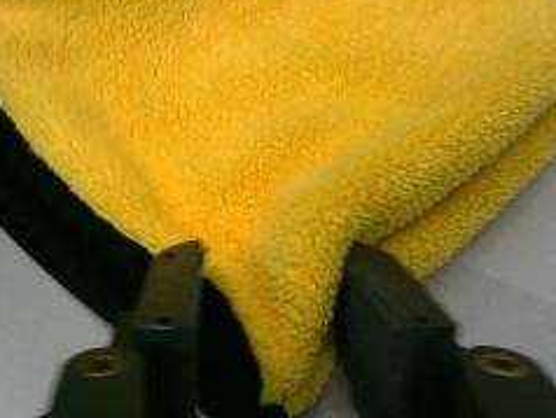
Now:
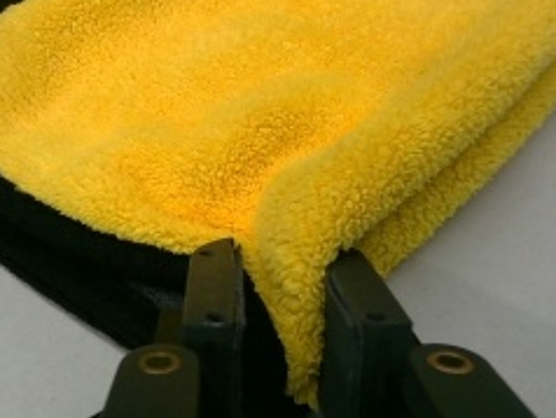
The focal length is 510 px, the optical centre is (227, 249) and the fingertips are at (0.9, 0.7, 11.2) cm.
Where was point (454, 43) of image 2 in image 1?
[458, 81]
